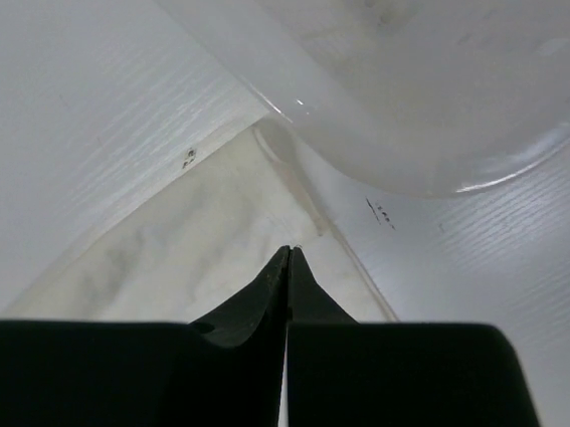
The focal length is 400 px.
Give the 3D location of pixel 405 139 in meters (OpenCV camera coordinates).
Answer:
(0.057, -0.035, 0.183)

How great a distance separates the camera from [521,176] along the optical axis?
18.2 cm

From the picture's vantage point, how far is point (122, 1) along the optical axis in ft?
0.591

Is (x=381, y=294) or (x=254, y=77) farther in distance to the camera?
(x=381, y=294)

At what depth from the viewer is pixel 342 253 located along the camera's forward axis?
20.2 cm

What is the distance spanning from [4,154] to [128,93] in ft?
0.246

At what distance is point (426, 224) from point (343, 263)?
0.152ft

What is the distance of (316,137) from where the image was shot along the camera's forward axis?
0.187 metres

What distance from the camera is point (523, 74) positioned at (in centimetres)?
17.0

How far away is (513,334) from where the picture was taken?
0.671ft

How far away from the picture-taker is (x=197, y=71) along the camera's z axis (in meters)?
0.185

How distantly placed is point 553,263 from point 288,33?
17.2cm

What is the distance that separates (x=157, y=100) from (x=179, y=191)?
0.148ft

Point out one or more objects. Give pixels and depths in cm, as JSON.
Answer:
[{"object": "hem", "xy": [303, 195], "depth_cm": 19.5}]

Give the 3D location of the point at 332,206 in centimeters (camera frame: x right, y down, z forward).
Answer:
(2.4, -0.4, 19.6)

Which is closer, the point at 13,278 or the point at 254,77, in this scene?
the point at 254,77

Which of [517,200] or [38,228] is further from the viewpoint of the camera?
[38,228]

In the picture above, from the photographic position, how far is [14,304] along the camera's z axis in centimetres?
23.2
